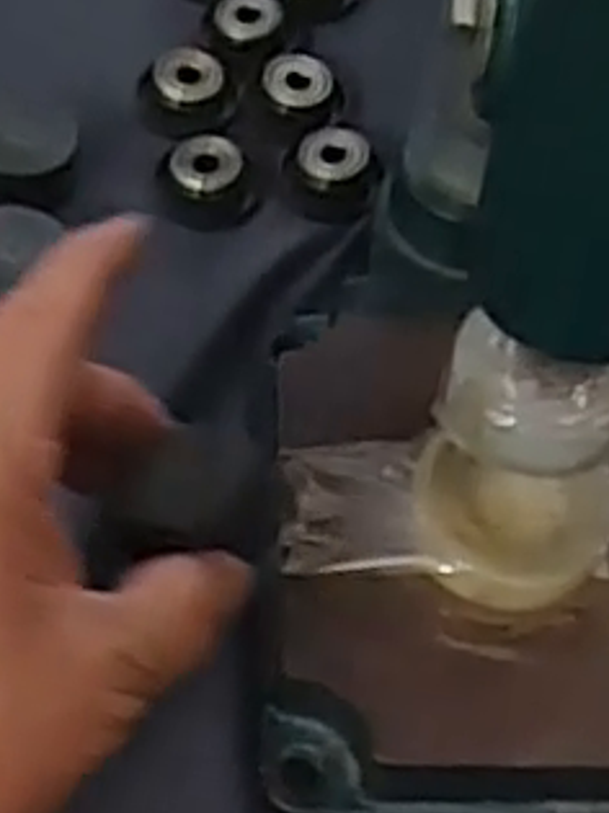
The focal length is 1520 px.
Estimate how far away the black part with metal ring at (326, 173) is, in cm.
45.8
